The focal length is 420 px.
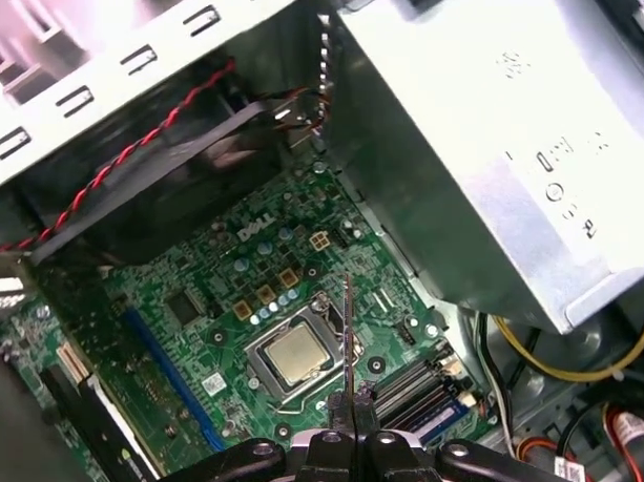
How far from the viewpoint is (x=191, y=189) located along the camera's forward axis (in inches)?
6.69

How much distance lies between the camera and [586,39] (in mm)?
143

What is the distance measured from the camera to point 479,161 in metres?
0.140

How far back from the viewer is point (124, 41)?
0.404 ft

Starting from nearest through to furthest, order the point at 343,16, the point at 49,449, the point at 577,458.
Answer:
the point at 343,16 < the point at 49,449 < the point at 577,458

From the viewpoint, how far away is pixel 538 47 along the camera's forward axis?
142 millimetres

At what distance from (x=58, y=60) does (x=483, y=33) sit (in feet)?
0.933

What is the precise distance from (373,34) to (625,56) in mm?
88

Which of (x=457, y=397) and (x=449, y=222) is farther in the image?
(x=457, y=397)

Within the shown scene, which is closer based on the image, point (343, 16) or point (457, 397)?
point (343, 16)

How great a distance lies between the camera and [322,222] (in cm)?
28.0

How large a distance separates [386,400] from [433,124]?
0.194m

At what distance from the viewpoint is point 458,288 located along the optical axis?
8.44 inches

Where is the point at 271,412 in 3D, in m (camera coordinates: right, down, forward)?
(-0.033, 0.112, 0.270)

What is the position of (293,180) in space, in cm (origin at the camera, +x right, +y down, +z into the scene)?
(-1.9, -4.1, 28.1)

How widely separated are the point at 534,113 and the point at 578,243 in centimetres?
4.7

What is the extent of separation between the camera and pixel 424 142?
0.143 meters

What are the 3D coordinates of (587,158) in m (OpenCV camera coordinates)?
(0.091, -0.028, 0.141)

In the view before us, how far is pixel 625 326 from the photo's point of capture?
0.279 m

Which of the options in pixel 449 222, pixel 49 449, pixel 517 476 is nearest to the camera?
pixel 517 476

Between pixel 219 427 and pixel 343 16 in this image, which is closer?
pixel 343 16

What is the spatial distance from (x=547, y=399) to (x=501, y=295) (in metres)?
0.171

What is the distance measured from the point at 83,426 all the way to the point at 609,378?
1.129ft
